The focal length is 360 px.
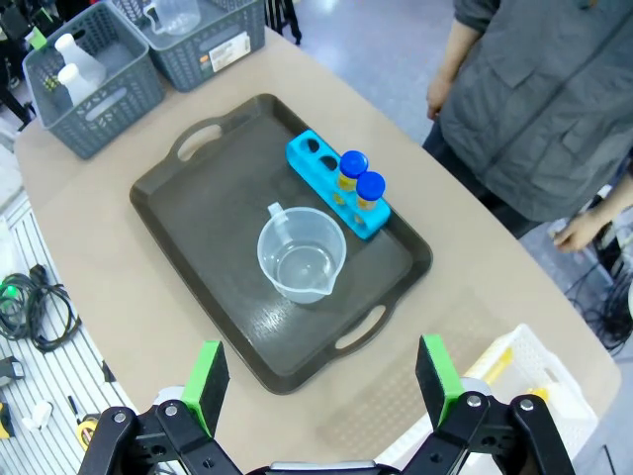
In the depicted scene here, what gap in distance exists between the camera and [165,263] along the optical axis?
0.500m

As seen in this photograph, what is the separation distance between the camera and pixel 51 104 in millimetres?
573

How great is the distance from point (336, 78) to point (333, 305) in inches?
15.91

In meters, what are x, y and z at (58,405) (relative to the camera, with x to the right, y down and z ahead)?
(-0.528, 0.328, 0.544)

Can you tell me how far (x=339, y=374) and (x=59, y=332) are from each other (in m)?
0.575

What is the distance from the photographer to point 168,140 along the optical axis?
0.567 meters

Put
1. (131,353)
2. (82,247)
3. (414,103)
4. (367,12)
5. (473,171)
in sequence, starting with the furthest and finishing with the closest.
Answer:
(367,12), (414,103), (473,171), (82,247), (131,353)

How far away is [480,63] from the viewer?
1.731ft

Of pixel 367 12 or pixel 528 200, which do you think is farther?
pixel 367 12

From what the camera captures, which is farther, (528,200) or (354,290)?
(528,200)

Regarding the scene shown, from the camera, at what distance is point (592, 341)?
17.72 inches

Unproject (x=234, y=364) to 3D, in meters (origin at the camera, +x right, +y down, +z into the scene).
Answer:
(-0.111, 0.162, 0.457)

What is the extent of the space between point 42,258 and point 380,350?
72.7 cm

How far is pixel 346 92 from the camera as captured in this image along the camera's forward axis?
59.5 cm

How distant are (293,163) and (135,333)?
346 mm

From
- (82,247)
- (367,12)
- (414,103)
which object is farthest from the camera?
(367,12)

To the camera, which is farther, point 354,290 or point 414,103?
point 414,103

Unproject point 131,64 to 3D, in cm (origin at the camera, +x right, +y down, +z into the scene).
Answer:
(-29.8, -28.7, 47.0)

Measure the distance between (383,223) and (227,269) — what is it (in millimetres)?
223

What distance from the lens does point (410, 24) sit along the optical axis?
1918 mm

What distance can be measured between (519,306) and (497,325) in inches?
1.98

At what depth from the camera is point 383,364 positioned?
45.5 cm

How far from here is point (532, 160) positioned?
0.534 m
